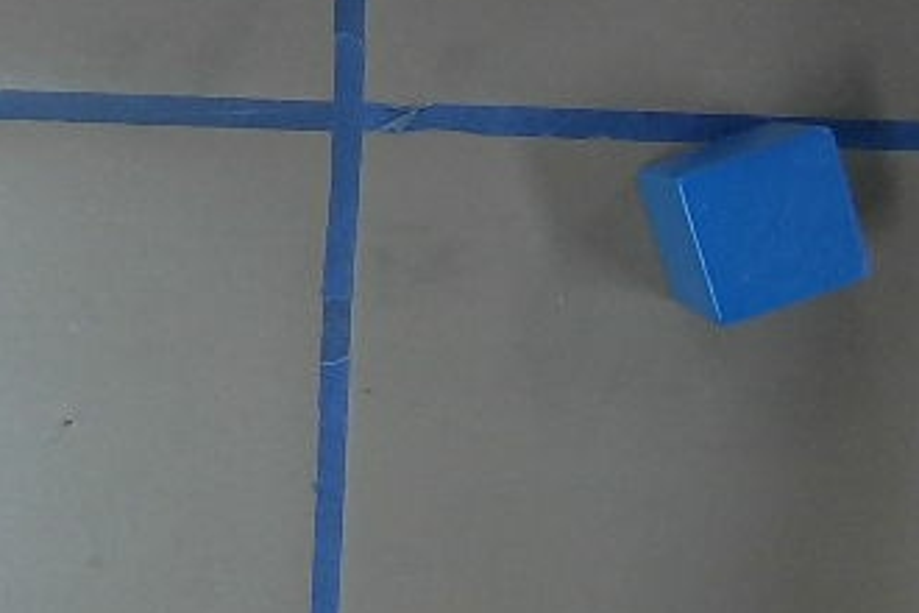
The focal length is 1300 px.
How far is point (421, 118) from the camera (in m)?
0.434
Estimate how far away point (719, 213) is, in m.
0.392
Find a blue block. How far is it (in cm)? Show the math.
Pixel: (753, 213)
Edge pixels: (662, 251), (850, 192)
Size in the image = √((850 − 662)² + (251 − 192)²) = 197 px
Real size ≈ 6.0 cm
Depth = focal length × real size / size in the image = 1300 × 6.0 / 197 = 39.6 cm
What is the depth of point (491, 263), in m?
0.443
